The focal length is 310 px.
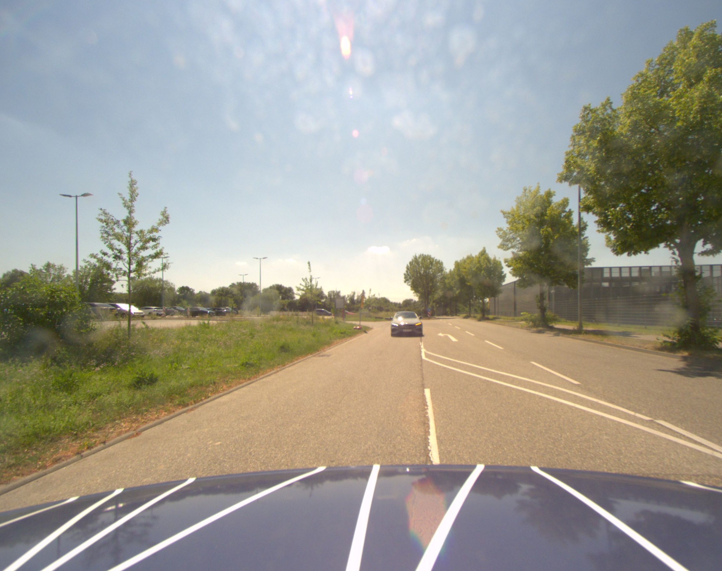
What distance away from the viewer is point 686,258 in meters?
8.37

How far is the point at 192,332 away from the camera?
13715 millimetres

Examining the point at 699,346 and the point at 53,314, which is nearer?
the point at 53,314

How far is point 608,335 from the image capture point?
15146 mm

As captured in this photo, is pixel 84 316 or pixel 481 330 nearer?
pixel 84 316

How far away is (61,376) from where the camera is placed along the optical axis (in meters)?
5.38

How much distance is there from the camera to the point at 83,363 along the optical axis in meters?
7.09

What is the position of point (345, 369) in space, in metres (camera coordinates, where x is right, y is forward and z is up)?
(-0.40, 8.77, -2.43)

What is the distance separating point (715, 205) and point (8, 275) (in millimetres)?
120671

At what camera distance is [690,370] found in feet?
23.0

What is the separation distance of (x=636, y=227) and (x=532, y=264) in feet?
31.7

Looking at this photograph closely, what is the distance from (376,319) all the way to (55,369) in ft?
114

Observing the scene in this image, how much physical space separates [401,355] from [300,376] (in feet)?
14.4

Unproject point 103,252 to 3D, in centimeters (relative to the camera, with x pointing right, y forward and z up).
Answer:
(-671, 856, 81)

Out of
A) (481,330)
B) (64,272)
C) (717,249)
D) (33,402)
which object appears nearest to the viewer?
(33,402)

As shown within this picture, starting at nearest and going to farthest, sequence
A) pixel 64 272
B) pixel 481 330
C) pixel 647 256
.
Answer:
pixel 647 256
pixel 481 330
pixel 64 272

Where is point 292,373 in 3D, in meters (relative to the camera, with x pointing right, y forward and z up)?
(-1.84, 8.36, -2.44)

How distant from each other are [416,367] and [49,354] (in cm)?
858

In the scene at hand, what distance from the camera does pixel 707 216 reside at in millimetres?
7601

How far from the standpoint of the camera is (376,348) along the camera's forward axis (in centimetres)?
1321

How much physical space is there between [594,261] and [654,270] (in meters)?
34.9

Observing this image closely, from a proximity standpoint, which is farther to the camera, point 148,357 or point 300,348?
point 300,348

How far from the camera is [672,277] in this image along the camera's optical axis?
8.57 m
